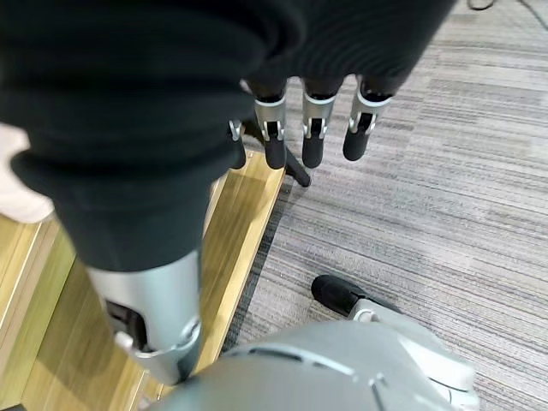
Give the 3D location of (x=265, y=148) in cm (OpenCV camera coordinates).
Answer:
(0.2, -4.2, 16.1)

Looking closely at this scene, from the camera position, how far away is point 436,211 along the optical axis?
1.666 feet

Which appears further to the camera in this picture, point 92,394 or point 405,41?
point 92,394

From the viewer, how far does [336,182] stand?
0.58 meters

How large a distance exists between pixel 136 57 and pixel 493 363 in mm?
617

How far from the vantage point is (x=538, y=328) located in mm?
423

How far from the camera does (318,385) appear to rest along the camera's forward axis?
0.237 feet

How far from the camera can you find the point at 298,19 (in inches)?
1.91

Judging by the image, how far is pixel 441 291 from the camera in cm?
47.9

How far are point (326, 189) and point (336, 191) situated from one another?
0.067 feet

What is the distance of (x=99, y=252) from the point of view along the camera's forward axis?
50 millimetres

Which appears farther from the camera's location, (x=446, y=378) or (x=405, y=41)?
(x=446, y=378)

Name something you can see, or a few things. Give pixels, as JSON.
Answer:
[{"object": "grey carpet", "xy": [444, 196]}]

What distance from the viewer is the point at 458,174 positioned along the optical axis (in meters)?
0.51

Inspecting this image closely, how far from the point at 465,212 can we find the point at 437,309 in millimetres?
182

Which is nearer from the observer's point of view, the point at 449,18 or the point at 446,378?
the point at 446,378

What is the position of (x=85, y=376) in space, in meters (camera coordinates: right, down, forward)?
(-0.237, 0.213, 0.360)

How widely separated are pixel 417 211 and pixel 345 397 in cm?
53.0
